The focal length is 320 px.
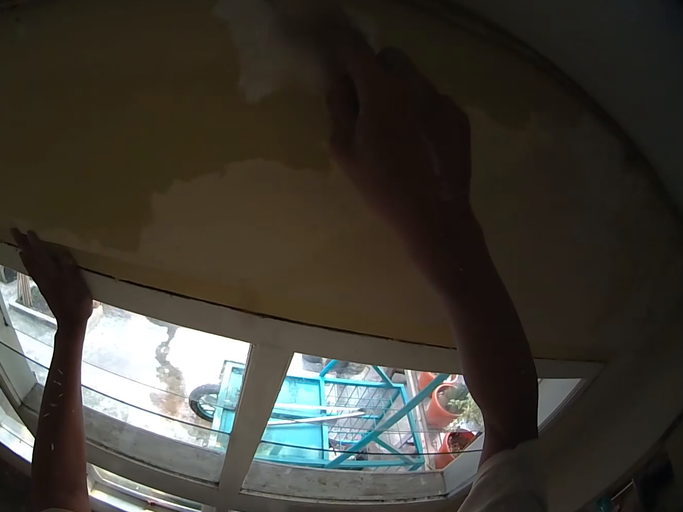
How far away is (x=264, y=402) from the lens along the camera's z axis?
1.319 feet

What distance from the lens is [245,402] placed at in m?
0.403

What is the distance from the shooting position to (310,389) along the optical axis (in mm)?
1825

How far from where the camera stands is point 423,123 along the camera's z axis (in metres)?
0.147

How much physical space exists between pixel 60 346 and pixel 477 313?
1.477 feet

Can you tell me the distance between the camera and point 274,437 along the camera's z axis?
4.852 feet

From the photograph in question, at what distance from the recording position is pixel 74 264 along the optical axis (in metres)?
0.274

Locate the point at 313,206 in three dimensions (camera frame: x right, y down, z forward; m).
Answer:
(-0.022, -0.038, 0.243)

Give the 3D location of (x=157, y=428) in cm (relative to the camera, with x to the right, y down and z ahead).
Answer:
(-150.4, 152.7, 206.8)

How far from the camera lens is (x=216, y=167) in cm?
22.5

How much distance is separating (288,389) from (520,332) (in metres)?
1.750

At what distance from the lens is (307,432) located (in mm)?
1554

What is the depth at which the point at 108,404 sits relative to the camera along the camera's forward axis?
7.118 ft

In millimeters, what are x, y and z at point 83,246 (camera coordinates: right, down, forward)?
(-255, -11, 237)
